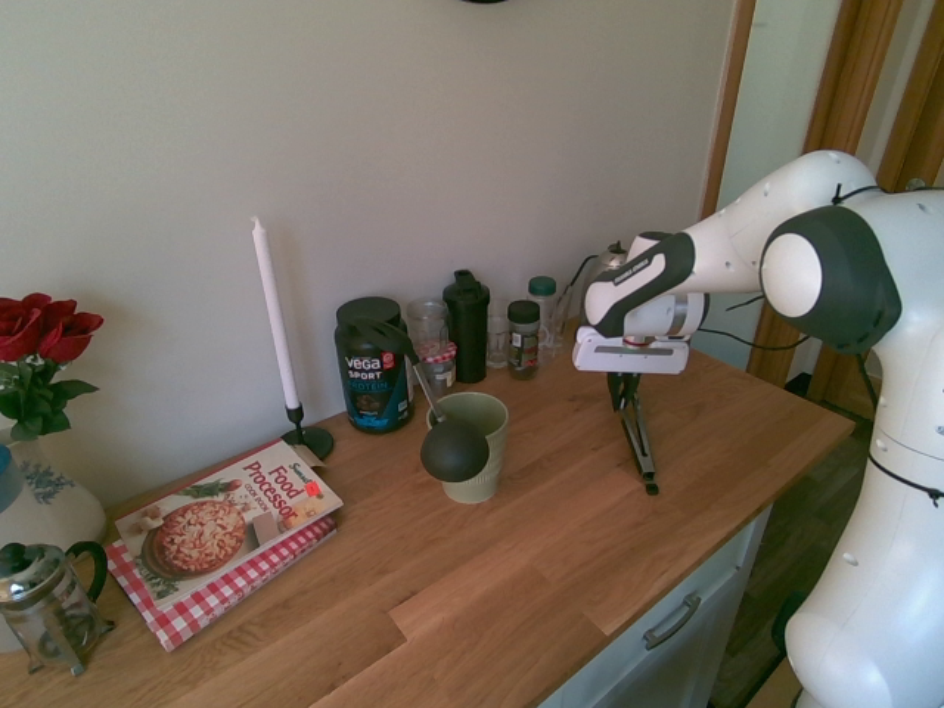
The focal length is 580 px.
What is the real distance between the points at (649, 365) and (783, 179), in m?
0.506
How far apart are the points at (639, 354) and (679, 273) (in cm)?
35.0
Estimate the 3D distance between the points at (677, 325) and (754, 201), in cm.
28.2
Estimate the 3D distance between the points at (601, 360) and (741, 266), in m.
0.411
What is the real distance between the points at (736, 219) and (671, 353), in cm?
43.2
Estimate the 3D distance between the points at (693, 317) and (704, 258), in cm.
19.9
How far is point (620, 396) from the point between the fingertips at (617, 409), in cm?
4.1
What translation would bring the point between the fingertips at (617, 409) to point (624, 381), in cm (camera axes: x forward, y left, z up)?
-4.8, -0.1, 5.5
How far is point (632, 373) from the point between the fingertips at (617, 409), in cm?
9.0
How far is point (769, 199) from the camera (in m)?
0.557
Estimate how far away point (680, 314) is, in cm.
82.9
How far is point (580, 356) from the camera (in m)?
1.006
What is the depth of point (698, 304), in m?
0.829
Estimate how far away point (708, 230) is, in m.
0.649
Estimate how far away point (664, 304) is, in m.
0.823
